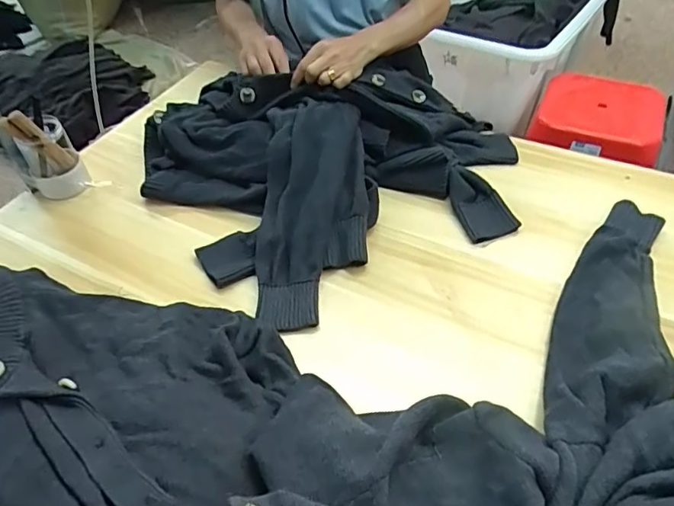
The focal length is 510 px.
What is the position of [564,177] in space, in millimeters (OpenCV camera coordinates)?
(380, -125, 852)

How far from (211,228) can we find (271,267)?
13.8cm

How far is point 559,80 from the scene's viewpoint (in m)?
1.584

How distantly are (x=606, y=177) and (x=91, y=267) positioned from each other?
0.818m

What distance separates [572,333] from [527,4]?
5.661 ft

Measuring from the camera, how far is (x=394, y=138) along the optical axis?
33.87 inches

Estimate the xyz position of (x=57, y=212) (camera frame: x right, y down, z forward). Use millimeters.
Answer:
(-454, -66, 829)

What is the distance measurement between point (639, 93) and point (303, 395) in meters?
1.380

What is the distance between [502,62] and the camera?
1.488m

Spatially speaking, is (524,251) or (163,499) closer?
(163,499)

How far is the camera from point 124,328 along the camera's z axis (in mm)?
630

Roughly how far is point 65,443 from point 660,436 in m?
0.563

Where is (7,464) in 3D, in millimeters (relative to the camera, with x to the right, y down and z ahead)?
(-307, 197, 474)

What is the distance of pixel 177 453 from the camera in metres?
0.479

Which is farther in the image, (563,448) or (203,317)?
(203,317)

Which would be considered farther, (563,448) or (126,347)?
(126,347)

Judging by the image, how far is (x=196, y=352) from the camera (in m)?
0.602

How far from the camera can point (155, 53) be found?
2468mm

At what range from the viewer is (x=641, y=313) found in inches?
25.27

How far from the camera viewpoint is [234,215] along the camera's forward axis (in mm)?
814

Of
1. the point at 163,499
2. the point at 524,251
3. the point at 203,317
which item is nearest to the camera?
the point at 163,499

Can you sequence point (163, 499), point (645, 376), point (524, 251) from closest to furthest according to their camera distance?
point (163, 499) → point (645, 376) → point (524, 251)

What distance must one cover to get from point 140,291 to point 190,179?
23.2 centimetres
